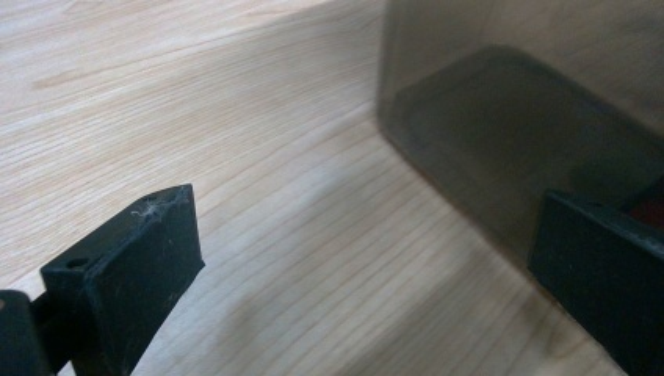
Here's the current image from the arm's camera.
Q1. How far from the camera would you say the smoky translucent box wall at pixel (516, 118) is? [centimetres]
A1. Estimated at 17.7 centimetres.

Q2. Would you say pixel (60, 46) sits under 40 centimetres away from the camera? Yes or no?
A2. Yes

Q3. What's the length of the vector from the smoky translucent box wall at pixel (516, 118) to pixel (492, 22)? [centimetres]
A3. Roughly 9.0 centimetres in a straight line.

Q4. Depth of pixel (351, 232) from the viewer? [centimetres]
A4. Its depth is about 13.4 centimetres.

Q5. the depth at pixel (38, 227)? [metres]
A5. Around 0.125 metres.

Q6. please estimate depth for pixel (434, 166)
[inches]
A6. 6.1 inches.

